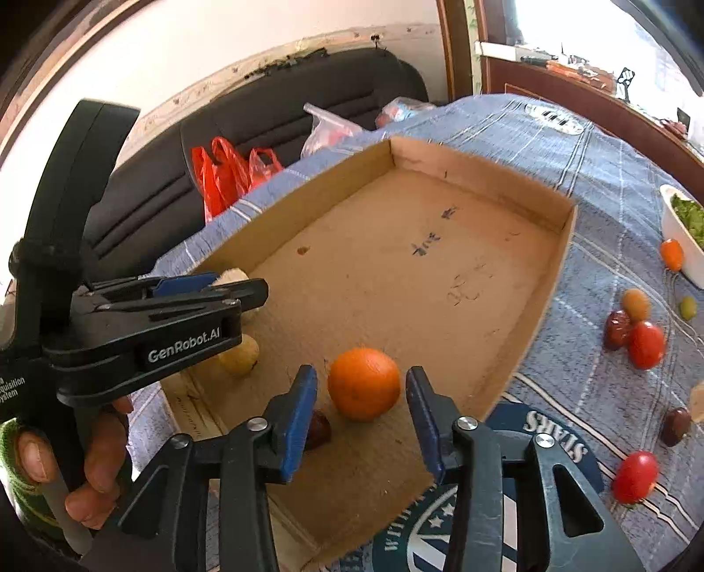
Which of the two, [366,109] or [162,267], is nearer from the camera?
[162,267]

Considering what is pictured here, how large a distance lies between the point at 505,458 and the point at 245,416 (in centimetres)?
14.7

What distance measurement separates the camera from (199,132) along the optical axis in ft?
2.45

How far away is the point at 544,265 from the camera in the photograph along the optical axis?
0.563ft

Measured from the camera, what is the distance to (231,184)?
2.712 ft

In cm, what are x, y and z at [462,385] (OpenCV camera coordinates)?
(5.8, 4.6, 13.9)

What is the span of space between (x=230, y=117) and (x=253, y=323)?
39.66 inches

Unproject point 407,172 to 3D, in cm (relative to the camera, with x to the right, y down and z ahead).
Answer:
(5.2, -14.1, 26.7)

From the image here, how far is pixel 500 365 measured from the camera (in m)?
0.13

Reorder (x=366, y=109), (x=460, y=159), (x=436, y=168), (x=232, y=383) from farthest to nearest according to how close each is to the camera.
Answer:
(x=366, y=109) → (x=436, y=168) → (x=460, y=159) → (x=232, y=383)

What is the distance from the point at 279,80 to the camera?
0.76m

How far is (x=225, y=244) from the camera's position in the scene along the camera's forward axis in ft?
0.64

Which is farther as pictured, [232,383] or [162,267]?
[162,267]

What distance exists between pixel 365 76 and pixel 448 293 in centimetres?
113.2

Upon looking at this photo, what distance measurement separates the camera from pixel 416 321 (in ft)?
0.55

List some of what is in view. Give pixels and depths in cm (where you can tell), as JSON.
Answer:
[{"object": "dark reddish fruit", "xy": [317, 430], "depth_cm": 12.6}, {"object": "blue plaid tablecloth", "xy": [606, 185]}, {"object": "orange", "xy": [364, 384], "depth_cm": 12.1}]

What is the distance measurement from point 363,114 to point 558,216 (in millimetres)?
1023

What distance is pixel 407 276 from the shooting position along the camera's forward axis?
0.612ft
